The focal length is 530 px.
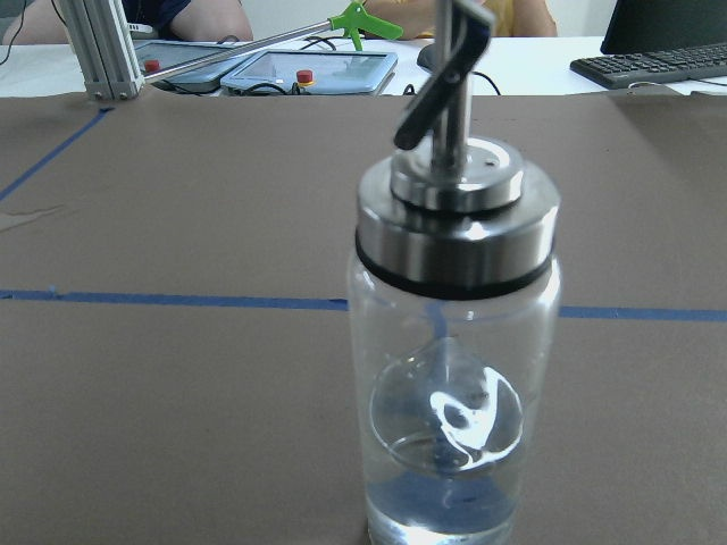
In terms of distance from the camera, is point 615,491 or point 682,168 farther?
point 682,168

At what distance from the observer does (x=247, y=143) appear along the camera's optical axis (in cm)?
56.8

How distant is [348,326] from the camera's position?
1.097 feet

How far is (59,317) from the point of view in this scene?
34.9 cm

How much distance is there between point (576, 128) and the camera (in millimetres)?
571

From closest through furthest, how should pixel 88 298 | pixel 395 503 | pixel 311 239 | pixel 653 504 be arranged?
pixel 395 503 < pixel 653 504 < pixel 88 298 < pixel 311 239

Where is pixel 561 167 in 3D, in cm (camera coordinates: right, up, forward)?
(18.8, 9.9, 50.1)

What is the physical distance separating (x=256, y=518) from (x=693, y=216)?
399 mm

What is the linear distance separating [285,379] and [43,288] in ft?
0.670

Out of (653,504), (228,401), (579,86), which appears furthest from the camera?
(579,86)

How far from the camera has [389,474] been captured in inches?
6.72

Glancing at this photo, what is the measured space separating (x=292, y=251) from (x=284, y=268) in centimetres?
2.2

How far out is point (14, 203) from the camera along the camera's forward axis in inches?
18.70

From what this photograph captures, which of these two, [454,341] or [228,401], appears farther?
[228,401]

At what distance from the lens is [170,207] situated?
1.516 feet

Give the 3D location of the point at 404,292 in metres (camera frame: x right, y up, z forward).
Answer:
(0.010, -0.005, 0.128)

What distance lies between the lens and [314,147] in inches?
21.84

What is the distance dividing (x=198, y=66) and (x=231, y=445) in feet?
2.984

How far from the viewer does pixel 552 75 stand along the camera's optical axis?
1015 mm

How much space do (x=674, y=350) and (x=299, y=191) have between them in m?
0.319

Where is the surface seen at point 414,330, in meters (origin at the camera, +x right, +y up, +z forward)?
(0.012, -0.015, 0.133)

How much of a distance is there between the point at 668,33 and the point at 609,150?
263mm

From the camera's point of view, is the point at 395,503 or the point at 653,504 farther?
the point at 653,504
